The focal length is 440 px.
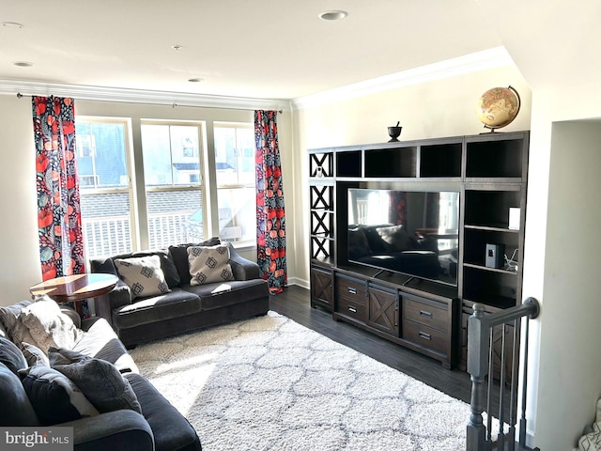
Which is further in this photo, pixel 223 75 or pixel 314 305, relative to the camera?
pixel 314 305

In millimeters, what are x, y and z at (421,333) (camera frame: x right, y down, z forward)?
(1045, 931, 3793)

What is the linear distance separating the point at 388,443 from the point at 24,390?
1.95 metres

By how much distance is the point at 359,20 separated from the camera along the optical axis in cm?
265

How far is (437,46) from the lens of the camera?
3271 mm

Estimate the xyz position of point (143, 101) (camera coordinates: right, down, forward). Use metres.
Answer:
(-1.77, -1.40, 4.93)

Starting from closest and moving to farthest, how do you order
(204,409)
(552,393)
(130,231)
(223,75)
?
(552,393) < (204,409) < (223,75) < (130,231)

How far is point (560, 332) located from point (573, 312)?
14 centimetres

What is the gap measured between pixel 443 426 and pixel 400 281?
1.52 meters

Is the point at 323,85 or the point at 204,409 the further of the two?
the point at 323,85

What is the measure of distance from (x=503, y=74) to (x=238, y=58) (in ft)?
6.95

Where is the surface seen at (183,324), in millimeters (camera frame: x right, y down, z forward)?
(-1156, 979, 4328)

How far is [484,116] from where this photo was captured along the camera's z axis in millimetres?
3223

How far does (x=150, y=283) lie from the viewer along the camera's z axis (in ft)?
14.5

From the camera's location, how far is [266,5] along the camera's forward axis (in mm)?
2377

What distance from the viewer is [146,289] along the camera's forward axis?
172 inches

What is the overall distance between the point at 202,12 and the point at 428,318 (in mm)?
2863

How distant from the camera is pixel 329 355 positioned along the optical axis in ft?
12.6

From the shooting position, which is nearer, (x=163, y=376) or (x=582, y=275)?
(x=582, y=275)

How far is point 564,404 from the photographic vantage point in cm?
249

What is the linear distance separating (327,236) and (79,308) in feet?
9.09

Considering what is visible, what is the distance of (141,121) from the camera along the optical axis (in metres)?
5.01

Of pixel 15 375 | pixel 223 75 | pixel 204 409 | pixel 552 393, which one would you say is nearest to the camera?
pixel 15 375
